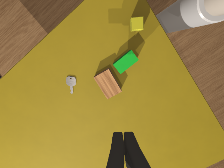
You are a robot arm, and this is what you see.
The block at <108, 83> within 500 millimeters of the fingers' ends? yes
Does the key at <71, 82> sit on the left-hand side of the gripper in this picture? yes
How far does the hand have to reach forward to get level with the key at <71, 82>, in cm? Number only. 22.6
